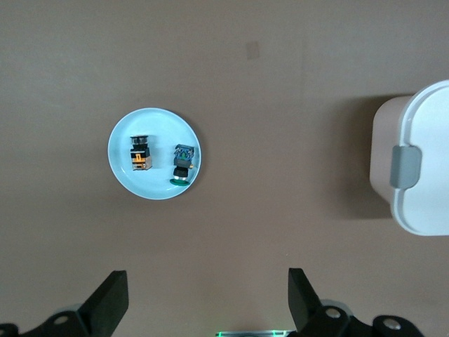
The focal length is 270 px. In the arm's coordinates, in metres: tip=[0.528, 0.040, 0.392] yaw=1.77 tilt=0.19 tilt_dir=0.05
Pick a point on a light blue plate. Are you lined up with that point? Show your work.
Light blue plate: at (167, 130)
Going straight down, the gripper lands at: (226, 149)
Gap right in the picture ≈ -0.116 m
Gap up in the picture ≈ 0.041 m
Picture right, in the arm's axes = (cos(yaw), sin(yaw)) = (cos(1.77), sin(1.77)) = (-0.198, 0.980)
Picture up, in the arm's axes = (-sin(yaw), cos(yaw)) = (-0.980, -0.198)
Move = gap right × picture right + gap up × picture up = -0.116 × (-0.198, 0.980) + 0.041 × (-0.980, -0.198) = (-0.017, -0.122) m
Goal = tip + move = (0.528, 0.040) + (-0.017, -0.122) = (0.511, -0.082) m
Distance to move = √((-0.017)² + (-0.122)²) = 0.123 m
Lined up (within 0.02 m)? 0.123 ≥ 0.02, so no
